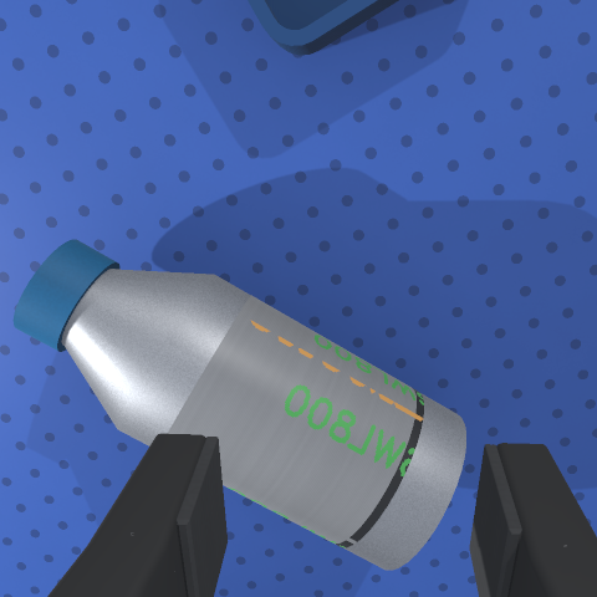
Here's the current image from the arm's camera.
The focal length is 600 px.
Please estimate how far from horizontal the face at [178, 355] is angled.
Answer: 26°
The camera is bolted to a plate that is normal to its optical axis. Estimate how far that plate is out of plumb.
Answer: 73°
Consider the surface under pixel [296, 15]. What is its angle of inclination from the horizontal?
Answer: 0°
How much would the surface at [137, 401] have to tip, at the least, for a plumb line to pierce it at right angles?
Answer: 8°
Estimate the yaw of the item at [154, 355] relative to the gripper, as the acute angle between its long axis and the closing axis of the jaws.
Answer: 30°
